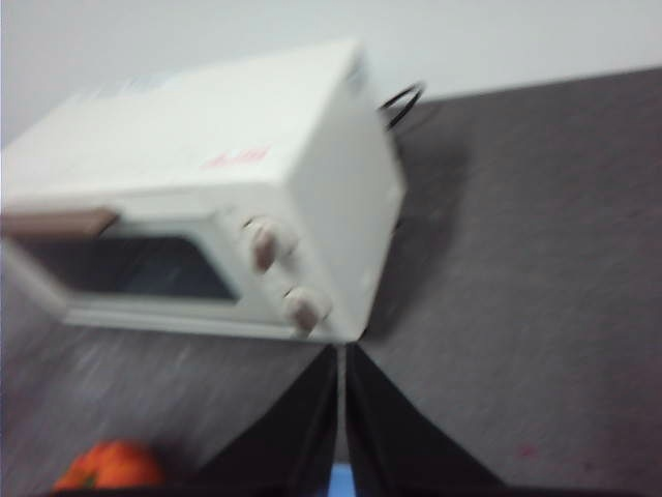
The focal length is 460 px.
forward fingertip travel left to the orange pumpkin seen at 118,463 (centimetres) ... 15.9
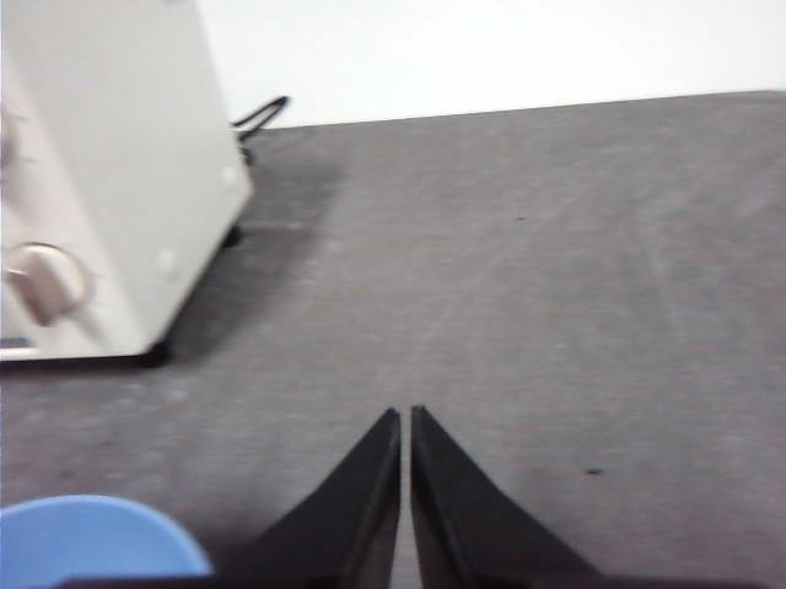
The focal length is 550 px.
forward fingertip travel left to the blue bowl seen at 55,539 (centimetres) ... 4.5
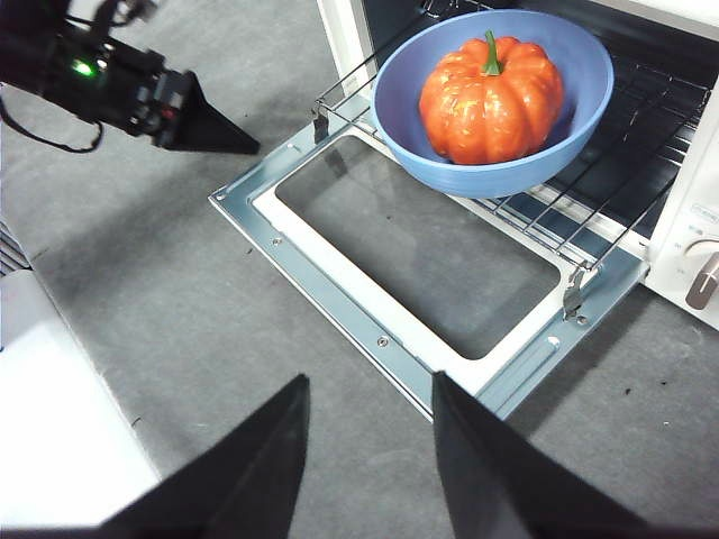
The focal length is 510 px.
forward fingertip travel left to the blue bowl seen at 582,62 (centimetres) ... 20.5
